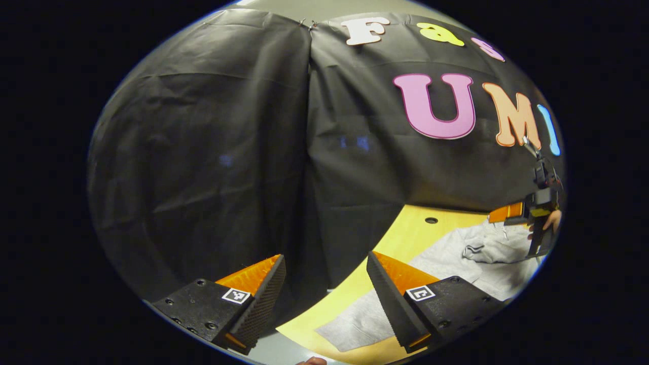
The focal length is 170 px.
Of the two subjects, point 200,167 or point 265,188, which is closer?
point 200,167

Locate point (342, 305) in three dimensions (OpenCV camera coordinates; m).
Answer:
(0.035, 0.257, 0.226)

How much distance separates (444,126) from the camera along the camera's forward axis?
1.461 ft

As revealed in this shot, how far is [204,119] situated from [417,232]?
698 millimetres

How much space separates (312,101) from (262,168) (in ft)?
1.434

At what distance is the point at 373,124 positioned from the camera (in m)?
0.597

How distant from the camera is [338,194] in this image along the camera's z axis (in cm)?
70.8

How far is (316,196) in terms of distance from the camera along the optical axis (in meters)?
0.741

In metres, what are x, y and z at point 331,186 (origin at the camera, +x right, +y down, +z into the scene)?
(0.033, 0.006, 0.707)

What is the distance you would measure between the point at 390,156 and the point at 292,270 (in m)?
0.684

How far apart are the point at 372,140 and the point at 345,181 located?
22.9 centimetres

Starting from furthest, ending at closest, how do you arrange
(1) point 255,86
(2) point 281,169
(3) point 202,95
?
(2) point 281,169
(1) point 255,86
(3) point 202,95

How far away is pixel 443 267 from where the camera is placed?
260 millimetres

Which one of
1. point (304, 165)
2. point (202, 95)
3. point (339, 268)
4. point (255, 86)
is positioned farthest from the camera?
point (339, 268)

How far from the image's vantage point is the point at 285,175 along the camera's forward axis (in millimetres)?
532

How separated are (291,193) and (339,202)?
0.785 ft

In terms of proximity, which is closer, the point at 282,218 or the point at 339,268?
the point at 282,218

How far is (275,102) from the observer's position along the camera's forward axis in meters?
0.438

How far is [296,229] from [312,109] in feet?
1.903

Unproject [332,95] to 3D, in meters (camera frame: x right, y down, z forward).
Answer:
(0.036, -0.446, 0.608)

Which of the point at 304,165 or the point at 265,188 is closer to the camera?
the point at 265,188

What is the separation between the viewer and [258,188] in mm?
425

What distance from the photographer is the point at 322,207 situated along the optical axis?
0.748 metres
